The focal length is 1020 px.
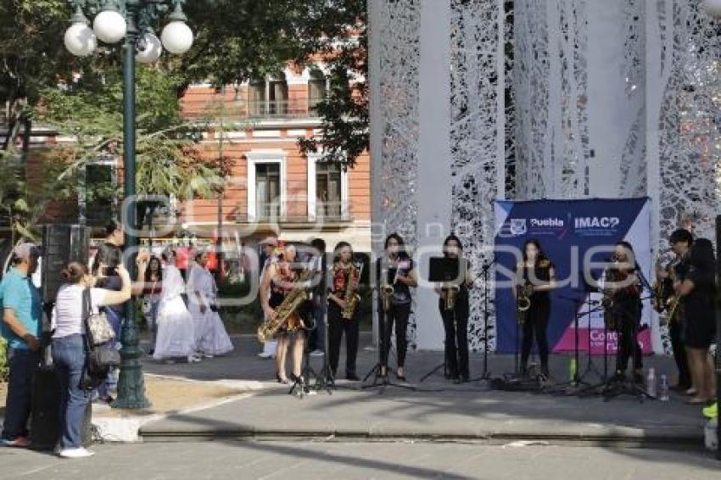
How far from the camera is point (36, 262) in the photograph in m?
10.0

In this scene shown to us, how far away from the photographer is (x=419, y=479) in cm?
812

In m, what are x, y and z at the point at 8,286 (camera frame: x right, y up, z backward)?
(-3.38, -0.44, -9.75)

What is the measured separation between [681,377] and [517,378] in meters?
1.90

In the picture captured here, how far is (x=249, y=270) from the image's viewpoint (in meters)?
33.7

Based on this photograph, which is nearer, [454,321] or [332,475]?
[332,475]

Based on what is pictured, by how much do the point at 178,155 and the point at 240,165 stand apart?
21265 millimetres

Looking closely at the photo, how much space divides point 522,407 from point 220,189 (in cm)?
1835

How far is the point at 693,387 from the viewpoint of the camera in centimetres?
1124

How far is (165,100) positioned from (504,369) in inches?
577

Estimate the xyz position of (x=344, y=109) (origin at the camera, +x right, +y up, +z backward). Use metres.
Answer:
(-0.40, 3.29, -25.67)

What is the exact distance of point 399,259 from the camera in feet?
42.2

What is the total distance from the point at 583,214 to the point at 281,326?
5.11 m

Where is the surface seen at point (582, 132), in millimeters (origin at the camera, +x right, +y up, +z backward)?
(3530, 1708, -16188)

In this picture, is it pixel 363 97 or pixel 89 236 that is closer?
pixel 89 236

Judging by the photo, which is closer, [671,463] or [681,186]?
[671,463]

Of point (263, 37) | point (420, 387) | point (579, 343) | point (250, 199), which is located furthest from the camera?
point (250, 199)

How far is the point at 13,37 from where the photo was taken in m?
24.2

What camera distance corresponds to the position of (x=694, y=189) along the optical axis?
1505 cm

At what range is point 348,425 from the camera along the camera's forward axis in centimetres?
1008

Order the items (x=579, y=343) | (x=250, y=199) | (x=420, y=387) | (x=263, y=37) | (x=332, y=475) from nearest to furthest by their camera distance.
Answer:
(x=332, y=475) < (x=420, y=387) < (x=579, y=343) < (x=263, y=37) < (x=250, y=199)

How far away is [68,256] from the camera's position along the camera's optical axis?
9.91m

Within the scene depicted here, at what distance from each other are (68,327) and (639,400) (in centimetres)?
601
